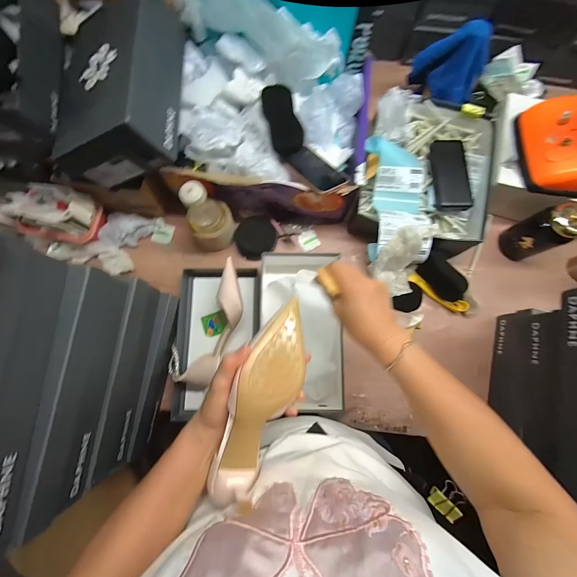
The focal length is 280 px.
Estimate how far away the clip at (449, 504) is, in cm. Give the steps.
Endpoints: (433, 486), (463, 516)
Physical size ≈ 6.0 cm
Apparent size = √((463 - 433)² + (516 - 486)²) = 42 px
Distance = focal length × physical size / apparent size = 280 × 6.0 / 42 = 40.0 cm
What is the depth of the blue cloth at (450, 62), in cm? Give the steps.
Endpoints: (479, 18), (437, 101)
Physical size ≈ 19.2 cm
Apparent size = √((479 - 437)² + (101 - 18)²) = 93 px
Distance = focal length × physical size / apparent size = 280 × 19.2 / 93 = 57.8 cm
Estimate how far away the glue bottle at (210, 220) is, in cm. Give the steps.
Endpoints: (193, 180), (218, 251)
Physical size ≈ 15.1 cm
Apparent size = √((218 - 193)² + (251 - 180)²) = 75 px
Distance = focal length × physical size / apparent size = 280 × 15.1 / 75 = 56.4 cm
